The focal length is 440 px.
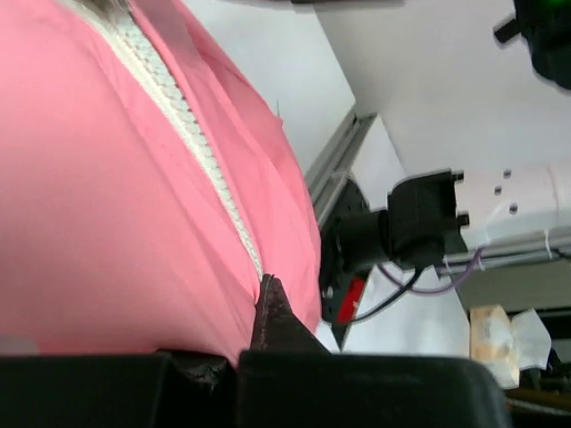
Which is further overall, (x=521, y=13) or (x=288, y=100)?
(x=288, y=100)

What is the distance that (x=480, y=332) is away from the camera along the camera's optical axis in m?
0.867

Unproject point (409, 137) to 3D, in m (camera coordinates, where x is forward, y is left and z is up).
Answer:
(0.732, -0.206, 0.126)

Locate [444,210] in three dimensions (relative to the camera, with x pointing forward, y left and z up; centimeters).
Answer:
(42.2, -15.3, 0.3)

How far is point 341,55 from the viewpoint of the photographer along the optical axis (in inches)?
27.52

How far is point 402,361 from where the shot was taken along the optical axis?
3.3cm

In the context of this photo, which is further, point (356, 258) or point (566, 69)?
point (356, 258)

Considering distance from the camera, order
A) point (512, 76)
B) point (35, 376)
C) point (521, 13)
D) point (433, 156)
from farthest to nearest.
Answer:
point (433, 156)
point (512, 76)
point (521, 13)
point (35, 376)

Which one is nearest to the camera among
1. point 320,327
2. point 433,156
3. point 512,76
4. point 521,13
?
point 521,13

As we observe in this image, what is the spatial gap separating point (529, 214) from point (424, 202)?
0.092 metres

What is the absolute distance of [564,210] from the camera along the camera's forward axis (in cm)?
38.0

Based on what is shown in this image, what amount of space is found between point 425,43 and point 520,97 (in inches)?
6.15

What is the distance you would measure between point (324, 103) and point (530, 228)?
0.301 meters

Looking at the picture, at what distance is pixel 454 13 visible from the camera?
60.7 cm

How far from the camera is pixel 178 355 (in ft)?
0.253

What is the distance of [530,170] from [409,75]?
328mm

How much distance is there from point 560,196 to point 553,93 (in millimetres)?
307

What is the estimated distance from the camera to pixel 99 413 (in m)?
0.031

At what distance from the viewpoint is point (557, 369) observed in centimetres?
378.5

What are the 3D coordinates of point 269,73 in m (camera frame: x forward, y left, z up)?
(0.492, 0.018, 0.156)

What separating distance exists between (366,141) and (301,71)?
16.2cm

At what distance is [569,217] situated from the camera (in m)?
0.385
